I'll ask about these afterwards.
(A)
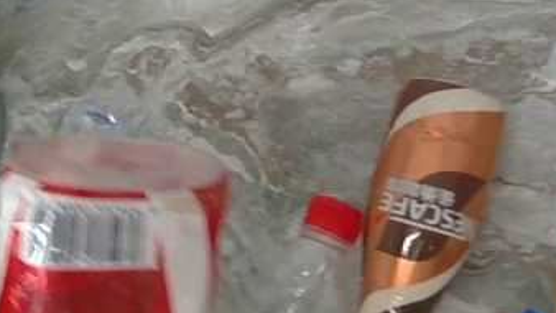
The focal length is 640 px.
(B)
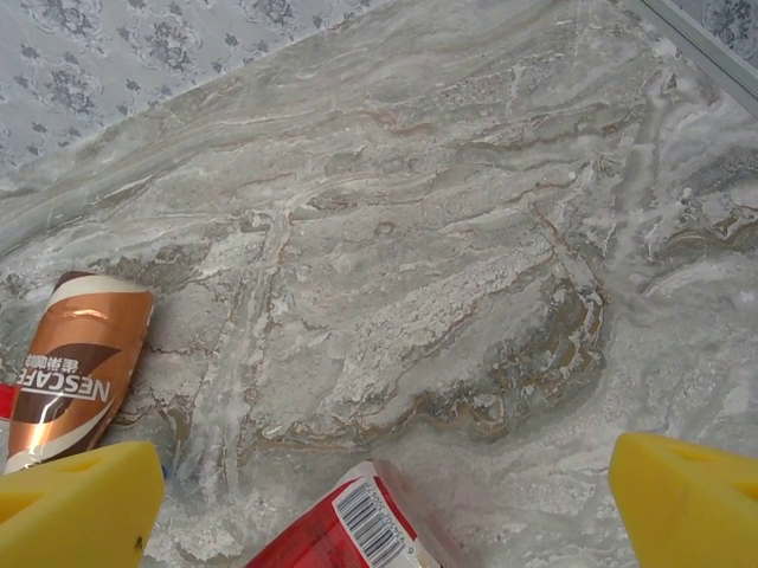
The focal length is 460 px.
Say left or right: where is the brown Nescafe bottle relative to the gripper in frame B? left
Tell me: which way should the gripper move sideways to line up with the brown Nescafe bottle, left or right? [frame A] right
